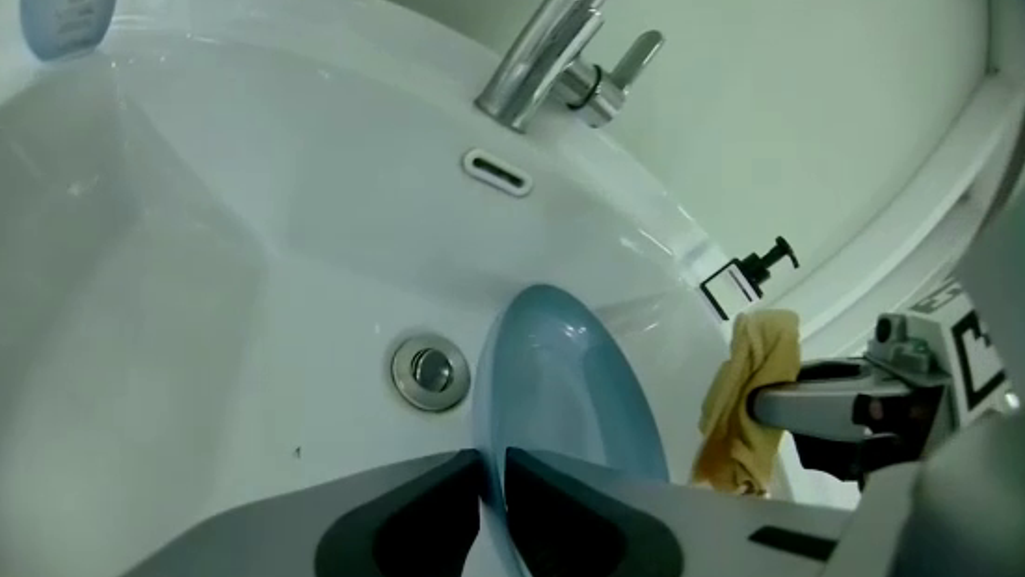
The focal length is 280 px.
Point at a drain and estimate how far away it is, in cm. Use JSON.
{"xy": [432, 375], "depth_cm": 20.8}
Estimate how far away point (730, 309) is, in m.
0.33
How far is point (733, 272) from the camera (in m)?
0.32
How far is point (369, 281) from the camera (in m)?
0.21
